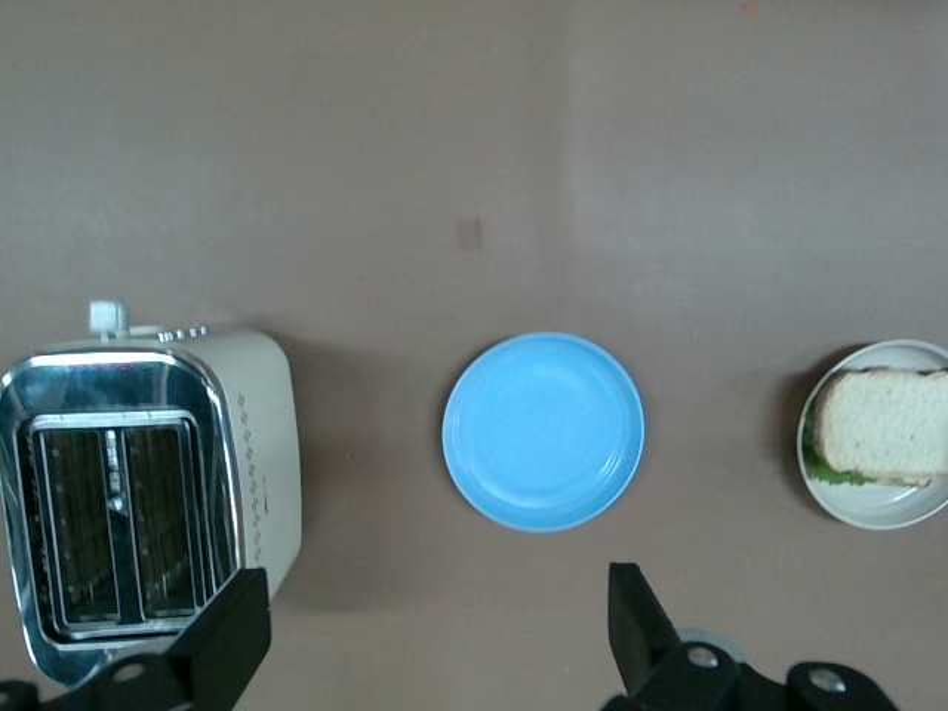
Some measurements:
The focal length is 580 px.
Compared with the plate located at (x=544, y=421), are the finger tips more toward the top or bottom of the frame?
The finger tips are nearer the bottom of the frame than the plate located at (x=544, y=421).
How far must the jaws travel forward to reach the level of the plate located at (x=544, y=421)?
It's 40.7 centimeters.
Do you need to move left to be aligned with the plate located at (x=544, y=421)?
No.
